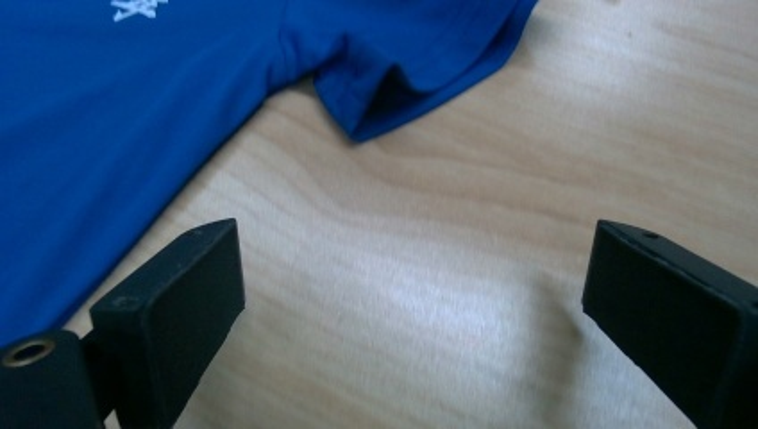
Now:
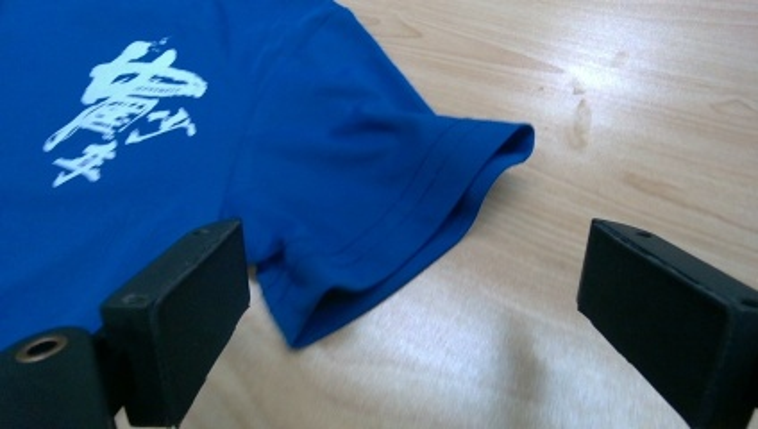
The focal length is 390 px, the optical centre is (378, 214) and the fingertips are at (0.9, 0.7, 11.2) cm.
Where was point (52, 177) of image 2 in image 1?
[111, 14]
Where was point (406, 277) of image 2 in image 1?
[455, 93]
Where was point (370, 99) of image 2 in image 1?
out of view
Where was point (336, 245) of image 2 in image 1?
[397, 50]
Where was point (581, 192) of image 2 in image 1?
[616, 34]
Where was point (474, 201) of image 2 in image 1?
[514, 32]
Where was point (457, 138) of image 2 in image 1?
out of view
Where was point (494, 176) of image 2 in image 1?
[529, 8]
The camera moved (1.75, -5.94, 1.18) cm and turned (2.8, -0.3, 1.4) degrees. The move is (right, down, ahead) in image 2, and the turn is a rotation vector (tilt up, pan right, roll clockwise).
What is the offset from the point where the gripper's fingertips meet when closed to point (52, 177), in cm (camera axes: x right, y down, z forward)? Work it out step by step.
Same point in image 1: (111, 14)
Lens distortion: small
Corrected for the turn = (111, 14) rotated by (-2.8, 0.3, -1.4) degrees = (116, 44)
Parallax in y = 44 - 177 = -133 px
Pixels from centre = 44 - 214 = -170 px
Depth = (focal length * move down - pixels from centre * move ahead) / parallax = (390 * (-5.94) - (-170) * 1.18) / (-133) = (-2316.6 - (-200.6)) / (-133) = -2116 / (-133) = 15.9 cm
Right of the camera = (x - centre x) * depth / focal length = (52 - 378) * 15.9 / 390 = -13.3 cm
Down from the camera = (y - centre y) * depth / focal length = (177 - 214) * 15.9 / 390 = -1.5 cm
Offset = (right, down, depth) - fingertips = (-13.3, -1.5, 15.9) - (0.9, 0.7, 11.2) = (-14.2, -2.2, 4.7) cm
Would the fingertips close on that exact spot? no
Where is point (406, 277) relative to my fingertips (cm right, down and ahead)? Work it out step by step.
Same point in image 1: (455, 93)
Lens distortion: small
Corrected for the turn = (455, 93) rotated by (-2.8, 0.3, -1.4) degrees = (453, 112)
Parallax in y = 112 - 277 = -165 px
Pixels from centre = 112 - 214 = -102 px
Depth = (focal length * move down - pixels from centre * move ahead) / parallax = (390 * (-5.94) - (-102) * 1.18) / (-165) = (-2316.6 - (-120.36)) / (-165) = -2196.24 / (-165) = 13.3 cm
Right of the camera = (x - centre x) * depth / focal length = (406 - 378) * 13.3 / 390 = 1.0 cm
Down from the camera = (y - centre y) * depth / focal length = (277 - 214) * 13.3 / 390 = 2.1 cm
Offset = (right, down, depth) - fingertips = (1.0, 2.1, 13.3) - (0.9, 0.7, 11.2) = (0.1, 1.4, 2.1) cm
Would the fingertips close on that exact spot? no
